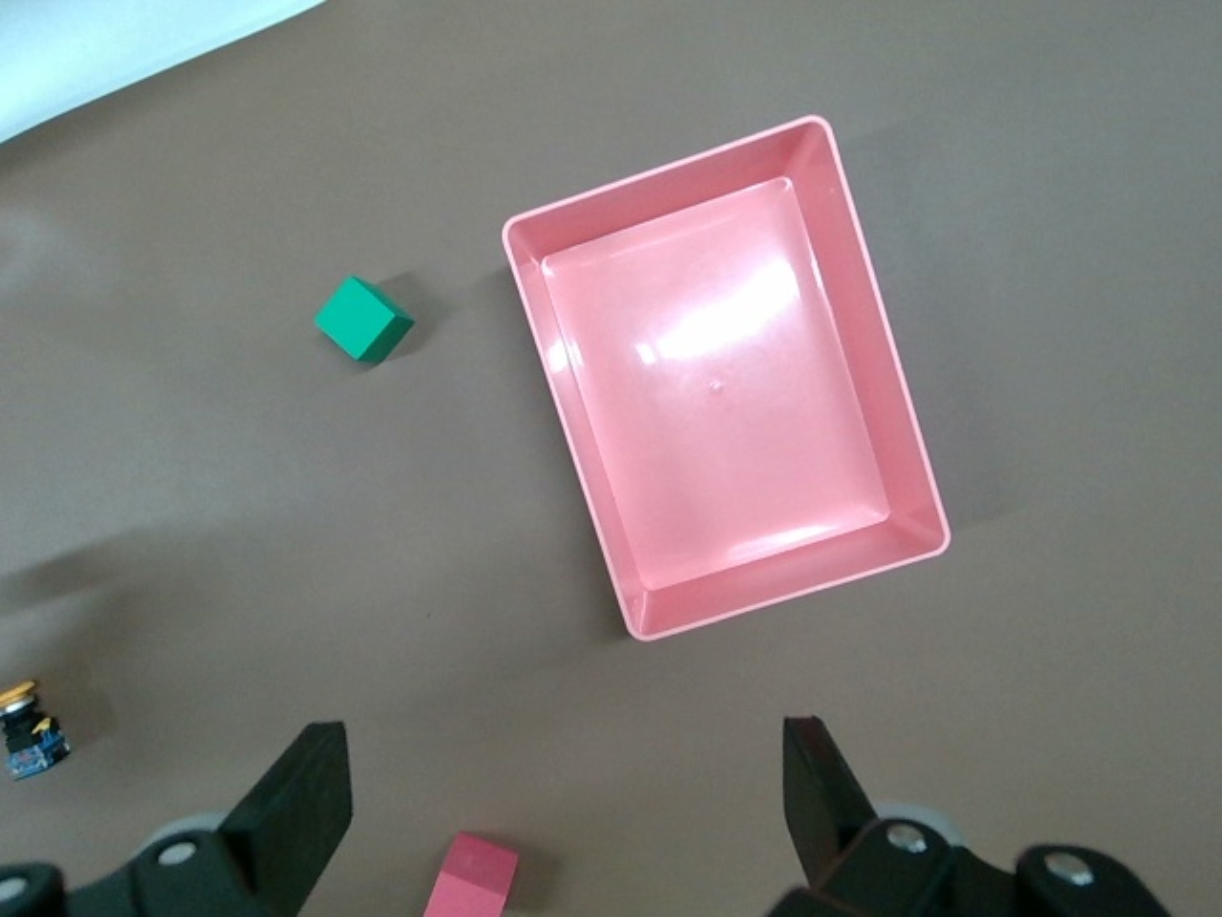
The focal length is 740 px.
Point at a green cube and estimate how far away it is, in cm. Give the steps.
Position in the image: (358, 316)
Edges: (332, 294), (392, 347)
Span in the image = √((392 - 332)² + (347 - 294)²) = 80 px
Actual span ≈ 6.2 cm
Distance = focal length · actual span / span in the image = 740 · 6.2 / 80 = 57.4 cm
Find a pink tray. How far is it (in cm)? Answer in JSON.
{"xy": [701, 297], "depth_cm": 61.3}
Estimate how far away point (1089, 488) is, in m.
0.61
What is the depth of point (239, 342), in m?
0.64
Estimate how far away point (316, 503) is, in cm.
65.0
